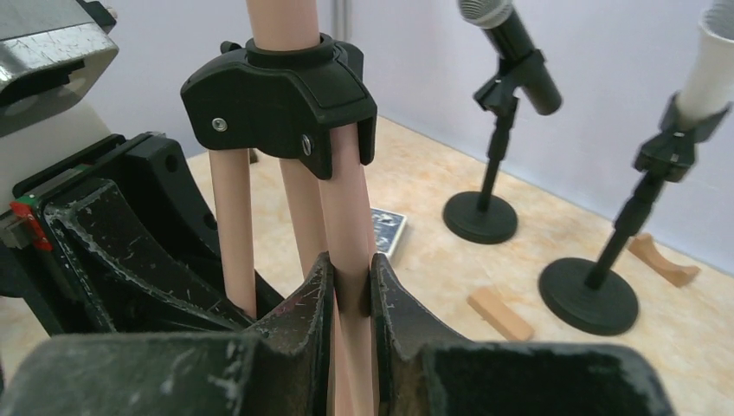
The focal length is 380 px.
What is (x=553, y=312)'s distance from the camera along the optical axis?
0.433 m

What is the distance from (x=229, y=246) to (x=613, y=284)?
1.522 ft

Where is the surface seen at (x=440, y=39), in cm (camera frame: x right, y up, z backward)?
(13.4, 31.4, -68.4)

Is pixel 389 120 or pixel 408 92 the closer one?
pixel 408 92

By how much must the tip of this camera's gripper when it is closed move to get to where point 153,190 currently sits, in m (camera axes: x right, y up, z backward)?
(-0.090, 0.029, -0.014)

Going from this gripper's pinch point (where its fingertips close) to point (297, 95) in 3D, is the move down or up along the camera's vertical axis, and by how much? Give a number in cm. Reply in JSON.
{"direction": "up", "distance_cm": 5.1}

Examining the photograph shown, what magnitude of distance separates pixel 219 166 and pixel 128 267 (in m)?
0.055

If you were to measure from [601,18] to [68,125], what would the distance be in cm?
59.7

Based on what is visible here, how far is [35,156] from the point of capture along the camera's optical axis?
13.7 cm

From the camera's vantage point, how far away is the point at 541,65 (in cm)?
41.4

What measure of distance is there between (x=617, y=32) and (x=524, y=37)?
201 millimetres

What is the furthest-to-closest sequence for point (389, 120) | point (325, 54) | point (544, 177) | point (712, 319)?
point (389, 120), point (544, 177), point (712, 319), point (325, 54)

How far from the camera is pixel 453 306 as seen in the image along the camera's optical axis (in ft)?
1.437

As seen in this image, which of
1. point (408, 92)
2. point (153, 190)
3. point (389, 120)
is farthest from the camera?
point (389, 120)

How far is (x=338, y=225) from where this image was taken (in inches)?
4.62

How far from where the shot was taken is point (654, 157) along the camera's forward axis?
0.308 m

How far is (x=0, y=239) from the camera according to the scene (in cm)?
12.6

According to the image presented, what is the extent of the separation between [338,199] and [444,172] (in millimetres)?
577

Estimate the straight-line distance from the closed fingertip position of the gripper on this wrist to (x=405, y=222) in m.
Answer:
0.385

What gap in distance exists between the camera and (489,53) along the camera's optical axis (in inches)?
24.72

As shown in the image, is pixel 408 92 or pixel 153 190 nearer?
pixel 153 190

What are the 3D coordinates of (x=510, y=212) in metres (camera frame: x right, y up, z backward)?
(0.212, -0.003, -0.555)

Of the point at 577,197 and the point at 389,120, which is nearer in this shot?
the point at 577,197

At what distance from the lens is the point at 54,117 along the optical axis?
14.4 centimetres

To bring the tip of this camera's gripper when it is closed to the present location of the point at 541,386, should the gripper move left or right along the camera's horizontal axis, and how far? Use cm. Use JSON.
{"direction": "right", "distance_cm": 1.9}

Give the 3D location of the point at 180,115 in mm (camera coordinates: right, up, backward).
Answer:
(-349, 177, -695)

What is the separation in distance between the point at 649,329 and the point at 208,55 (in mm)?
785
